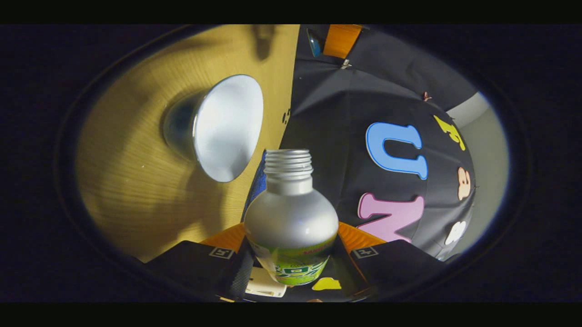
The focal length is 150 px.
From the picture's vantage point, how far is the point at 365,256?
0.200 feet

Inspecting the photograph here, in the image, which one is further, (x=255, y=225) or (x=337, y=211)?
(x=337, y=211)

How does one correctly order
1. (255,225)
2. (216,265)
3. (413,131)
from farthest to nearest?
(413,131) > (255,225) > (216,265)

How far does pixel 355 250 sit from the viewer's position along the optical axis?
70 millimetres

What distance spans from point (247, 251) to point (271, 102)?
0.35 m

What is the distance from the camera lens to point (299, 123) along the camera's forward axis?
1.958 ft

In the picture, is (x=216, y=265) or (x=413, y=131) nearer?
(x=216, y=265)

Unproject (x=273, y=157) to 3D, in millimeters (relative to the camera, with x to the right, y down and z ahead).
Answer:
(-12, -7, 88)

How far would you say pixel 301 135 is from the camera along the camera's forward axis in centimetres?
59.1

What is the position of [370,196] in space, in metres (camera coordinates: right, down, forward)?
(0.274, 0.116, 0.444)

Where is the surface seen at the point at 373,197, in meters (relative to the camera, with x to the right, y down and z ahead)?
(0.284, 0.122, 0.441)

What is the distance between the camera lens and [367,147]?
1.636 ft

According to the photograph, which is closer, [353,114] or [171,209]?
[171,209]

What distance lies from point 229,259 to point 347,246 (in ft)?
0.25

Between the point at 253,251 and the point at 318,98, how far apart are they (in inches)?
23.47

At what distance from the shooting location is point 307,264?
0.08 metres

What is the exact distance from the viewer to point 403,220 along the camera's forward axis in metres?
0.38

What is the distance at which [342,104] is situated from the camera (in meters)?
0.50

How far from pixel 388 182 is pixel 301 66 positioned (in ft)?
2.07

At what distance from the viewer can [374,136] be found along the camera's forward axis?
1.603 ft

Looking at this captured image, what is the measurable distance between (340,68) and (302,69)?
160 millimetres

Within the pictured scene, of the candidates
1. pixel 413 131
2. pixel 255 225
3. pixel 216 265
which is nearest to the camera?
pixel 216 265

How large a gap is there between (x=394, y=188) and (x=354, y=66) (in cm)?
55.8
